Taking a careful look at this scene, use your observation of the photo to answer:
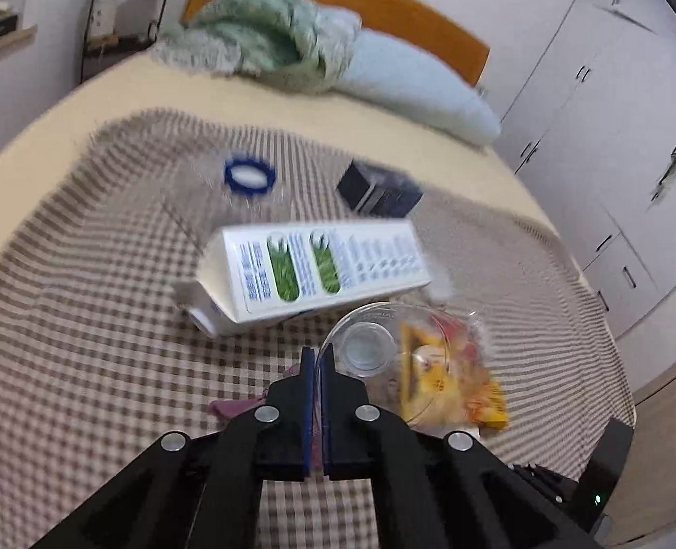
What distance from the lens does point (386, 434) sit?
0.072 meters

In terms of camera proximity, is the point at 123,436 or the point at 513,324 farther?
the point at 513,324

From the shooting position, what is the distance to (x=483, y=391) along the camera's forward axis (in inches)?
9.67

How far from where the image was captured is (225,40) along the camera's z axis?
23.90 inches

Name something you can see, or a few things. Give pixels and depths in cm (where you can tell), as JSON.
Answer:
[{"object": "blue-rimmed lid", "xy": [249, 177], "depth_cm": 27.4}, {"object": "dark box", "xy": [378, 189], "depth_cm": 43.3}, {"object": "green blanket", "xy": [265, 35], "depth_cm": 62.0}, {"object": "clear plastic cup", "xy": [378, 348]}, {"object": "white milk carton", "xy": [319, 270], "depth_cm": 23.2}, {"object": "yellow snack packet", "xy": [456, 382], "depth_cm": 22.6}]

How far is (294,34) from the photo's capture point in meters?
0.604

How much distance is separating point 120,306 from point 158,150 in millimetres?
229

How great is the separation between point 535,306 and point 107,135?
32.46 inches

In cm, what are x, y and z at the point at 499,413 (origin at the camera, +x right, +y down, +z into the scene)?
(16.6, 13.8, 24.9)

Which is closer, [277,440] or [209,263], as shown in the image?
[277,440]

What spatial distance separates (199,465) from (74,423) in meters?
0.189

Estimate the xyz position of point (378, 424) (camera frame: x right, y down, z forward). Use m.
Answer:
(0.012, 0.042, 0.077)

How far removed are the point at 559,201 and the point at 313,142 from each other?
5.350ft

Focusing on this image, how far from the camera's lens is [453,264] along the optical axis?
49.6 cm

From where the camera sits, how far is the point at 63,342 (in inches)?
6.66

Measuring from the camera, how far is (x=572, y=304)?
0.674 m

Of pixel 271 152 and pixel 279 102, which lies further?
pixel 279 102

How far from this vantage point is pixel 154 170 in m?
0.322
